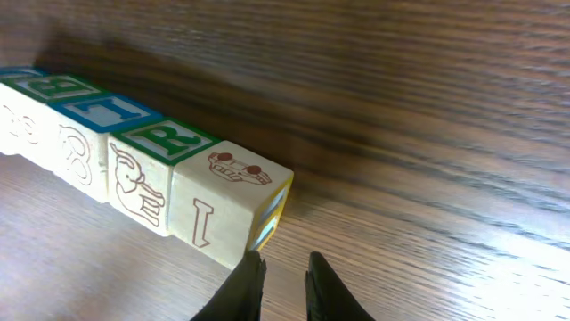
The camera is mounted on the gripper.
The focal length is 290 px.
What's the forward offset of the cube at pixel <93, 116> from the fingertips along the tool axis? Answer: 0.027 m.
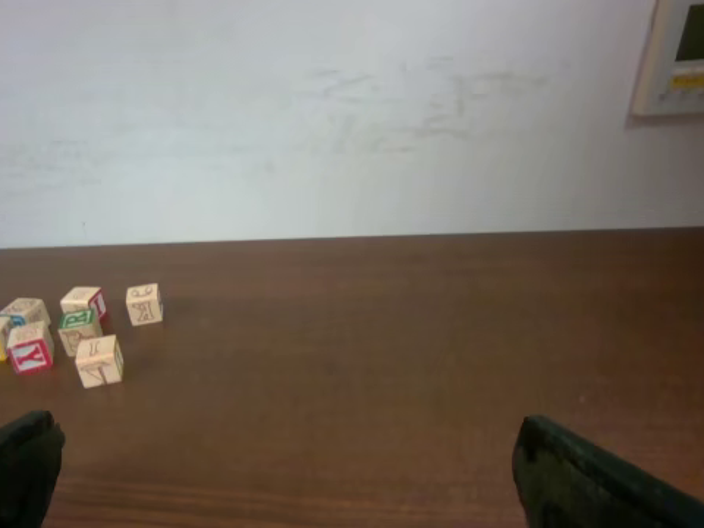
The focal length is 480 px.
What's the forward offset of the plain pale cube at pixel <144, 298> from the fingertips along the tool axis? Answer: 0.336 m.
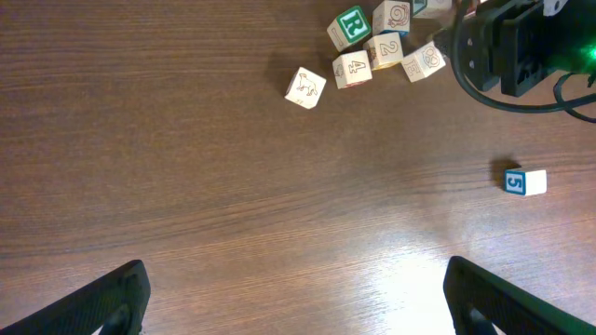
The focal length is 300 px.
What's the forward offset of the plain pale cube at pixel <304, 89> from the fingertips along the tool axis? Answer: 0.236 m.
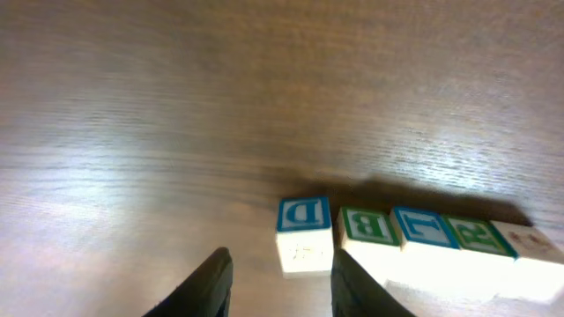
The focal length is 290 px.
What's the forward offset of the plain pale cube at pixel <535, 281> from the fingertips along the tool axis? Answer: 0.041 m.
